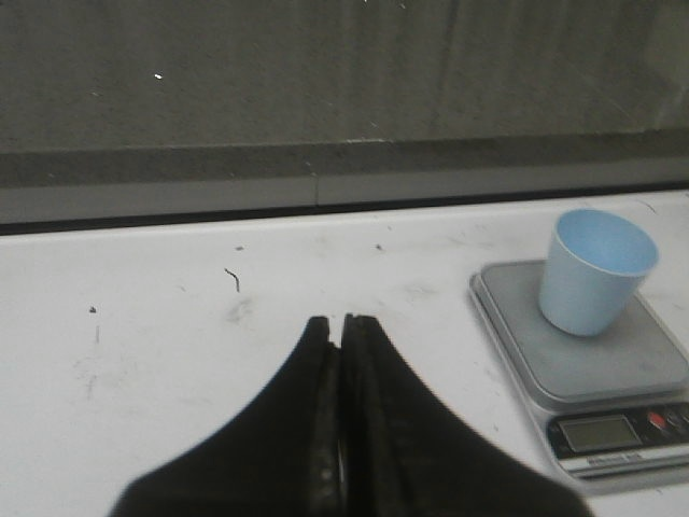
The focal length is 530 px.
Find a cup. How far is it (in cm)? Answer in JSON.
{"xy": [601, 255], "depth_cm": 44.2}
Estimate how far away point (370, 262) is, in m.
0.543
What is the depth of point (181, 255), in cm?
53.0
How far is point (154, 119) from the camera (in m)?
0.540
